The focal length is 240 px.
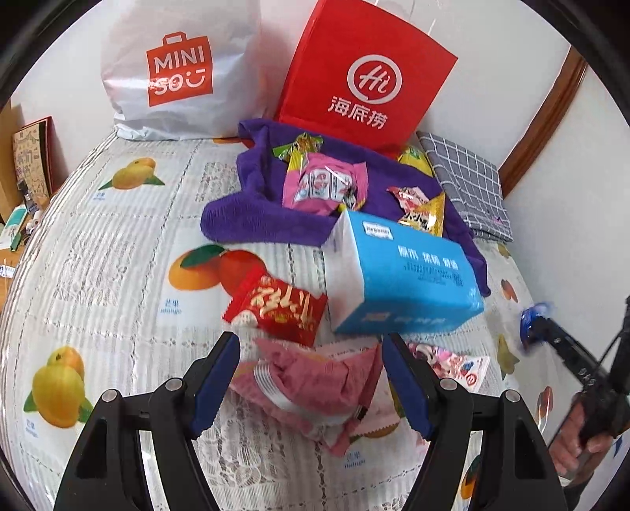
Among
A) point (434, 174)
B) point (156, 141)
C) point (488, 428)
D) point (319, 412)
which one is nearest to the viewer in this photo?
point (488, 428)

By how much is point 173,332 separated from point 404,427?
0.192 meters

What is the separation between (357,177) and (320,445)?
0.258m

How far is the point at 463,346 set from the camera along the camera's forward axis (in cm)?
23.3

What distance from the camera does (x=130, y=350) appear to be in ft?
0.417

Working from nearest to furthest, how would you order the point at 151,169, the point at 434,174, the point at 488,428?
the point at 488,428
the point at 151,169
the point at 434,174

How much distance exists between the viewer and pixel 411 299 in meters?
0.165

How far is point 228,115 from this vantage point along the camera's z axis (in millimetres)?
269

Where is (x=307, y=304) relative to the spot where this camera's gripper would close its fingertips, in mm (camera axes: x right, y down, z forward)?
(-2, -12, 44)

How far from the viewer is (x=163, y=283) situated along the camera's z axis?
0.538 ft

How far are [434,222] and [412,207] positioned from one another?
0.173 ft

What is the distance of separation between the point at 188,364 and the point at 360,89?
39.1 cm

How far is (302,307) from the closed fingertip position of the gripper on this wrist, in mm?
41

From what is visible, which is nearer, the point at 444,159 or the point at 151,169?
the point at 151,169

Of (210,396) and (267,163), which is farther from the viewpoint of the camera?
(267,163)

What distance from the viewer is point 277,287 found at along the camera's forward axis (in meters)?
0.173

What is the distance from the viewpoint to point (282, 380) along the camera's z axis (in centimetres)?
11.2

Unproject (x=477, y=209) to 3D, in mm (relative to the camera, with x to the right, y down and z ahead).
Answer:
(362, -138, 422)

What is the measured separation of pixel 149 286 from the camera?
158mm

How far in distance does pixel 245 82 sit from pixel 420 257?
301mm

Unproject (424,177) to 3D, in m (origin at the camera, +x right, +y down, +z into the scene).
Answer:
(0.213, -0.178, 0.391)

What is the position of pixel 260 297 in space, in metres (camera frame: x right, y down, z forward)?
(-0.035, 0.017, 0.166)

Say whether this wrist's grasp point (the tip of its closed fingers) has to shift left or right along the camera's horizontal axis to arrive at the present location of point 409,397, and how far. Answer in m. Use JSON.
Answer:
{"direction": "right", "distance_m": 0.036}

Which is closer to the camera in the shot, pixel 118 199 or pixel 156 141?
pixel 118 199

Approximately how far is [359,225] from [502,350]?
290mm

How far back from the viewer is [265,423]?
0.440 feet

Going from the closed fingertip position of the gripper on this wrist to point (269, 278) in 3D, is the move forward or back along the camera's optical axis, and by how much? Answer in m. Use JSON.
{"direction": "forward", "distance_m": 0.045}
